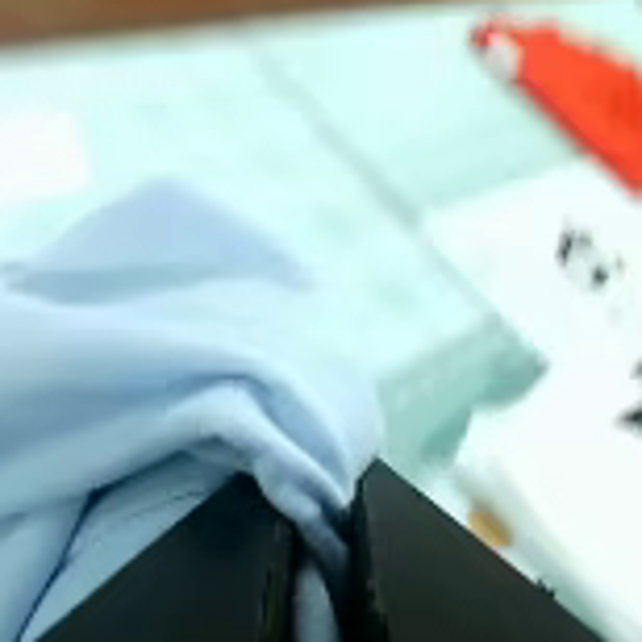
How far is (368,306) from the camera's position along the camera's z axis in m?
0.724

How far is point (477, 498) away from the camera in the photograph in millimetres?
660

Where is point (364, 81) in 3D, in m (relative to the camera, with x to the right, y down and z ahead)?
(0.040, -0.219, 0.916)

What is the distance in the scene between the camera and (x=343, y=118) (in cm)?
86.1

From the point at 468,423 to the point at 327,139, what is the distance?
27.4 cm

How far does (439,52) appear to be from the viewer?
102.0 centimetres

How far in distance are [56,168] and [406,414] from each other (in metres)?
0.284

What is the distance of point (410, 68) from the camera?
3.183 feet

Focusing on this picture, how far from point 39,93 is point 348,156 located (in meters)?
0.252

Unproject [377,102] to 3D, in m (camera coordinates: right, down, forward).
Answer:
(0.051, -0.197, 0.902)

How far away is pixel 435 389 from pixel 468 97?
39.1 centimetres

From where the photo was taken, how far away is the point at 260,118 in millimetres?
805

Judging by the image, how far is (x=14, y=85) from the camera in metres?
0.707

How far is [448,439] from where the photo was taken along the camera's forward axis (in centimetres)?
68.4

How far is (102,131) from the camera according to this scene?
0.709 meters

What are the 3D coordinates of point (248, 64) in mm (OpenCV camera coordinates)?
(-62, -217, 851)

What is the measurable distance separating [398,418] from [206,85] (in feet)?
1.055

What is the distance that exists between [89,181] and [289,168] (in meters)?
0.174
